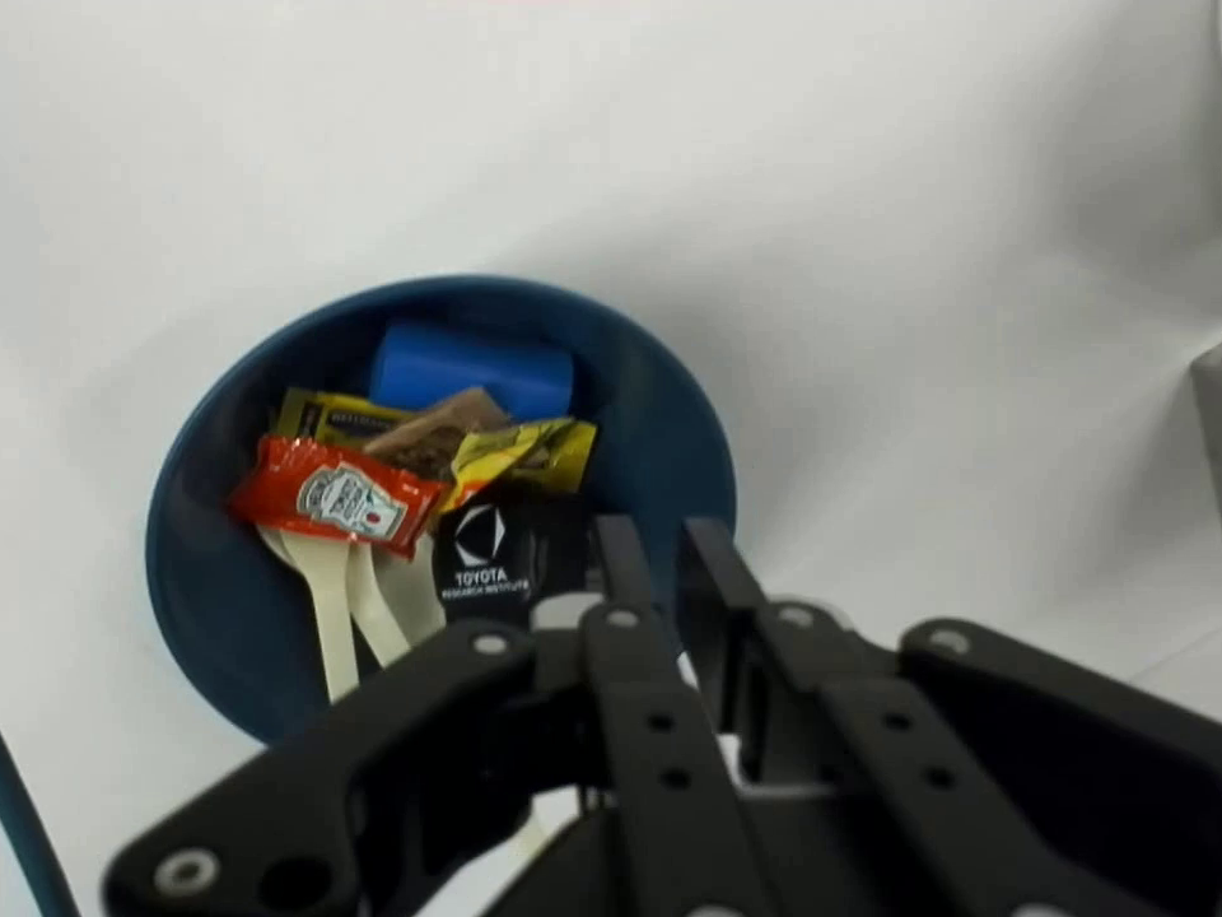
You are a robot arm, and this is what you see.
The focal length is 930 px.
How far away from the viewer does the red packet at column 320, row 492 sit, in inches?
The red packet at column 320, row 492 sits about 11.3 inches away.
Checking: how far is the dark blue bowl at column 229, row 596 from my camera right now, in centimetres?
I'd estimate 29.4 centimetres.
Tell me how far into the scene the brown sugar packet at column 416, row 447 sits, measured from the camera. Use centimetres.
It's 29.3 centimetres away.
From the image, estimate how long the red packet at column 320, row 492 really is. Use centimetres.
It measures roughly 5.6 centimetres.
